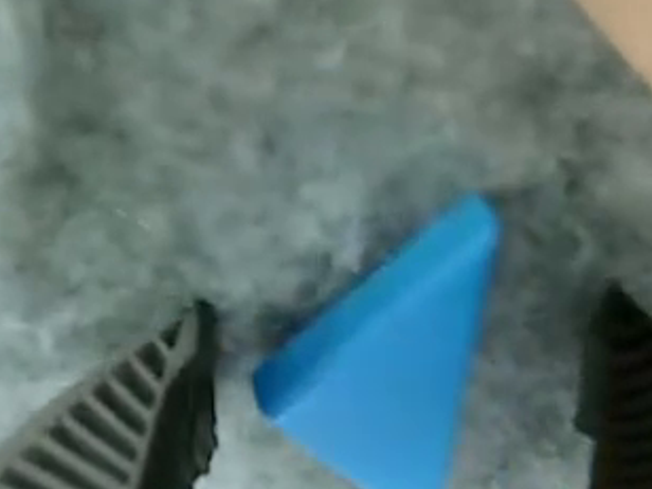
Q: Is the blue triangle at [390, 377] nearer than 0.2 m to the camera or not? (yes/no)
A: Yes
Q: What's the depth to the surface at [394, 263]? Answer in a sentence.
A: The range from the camera to the surface at [394, 263] is 0.115 m.
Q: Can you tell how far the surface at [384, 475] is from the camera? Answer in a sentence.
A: In this image, the depth of the surface at [384, 475] is roughly 0.129 m.
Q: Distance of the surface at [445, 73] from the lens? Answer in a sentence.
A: The surface at [445, 73] lies at roughly 0.103 m from the camera.
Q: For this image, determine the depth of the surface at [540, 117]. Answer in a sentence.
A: The surface at [540, 117] has a depth from the camera of 0.107 m.
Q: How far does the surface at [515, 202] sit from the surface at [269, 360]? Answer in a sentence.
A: The surface at [515, 202] lies at a distance from the surface at [269, 360] of about 0.037 m.
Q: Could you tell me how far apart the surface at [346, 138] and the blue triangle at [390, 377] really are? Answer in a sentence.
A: The blue triangle at [390, 377] lies at a distance from the surface at [346, 138] of about 0.031 m.
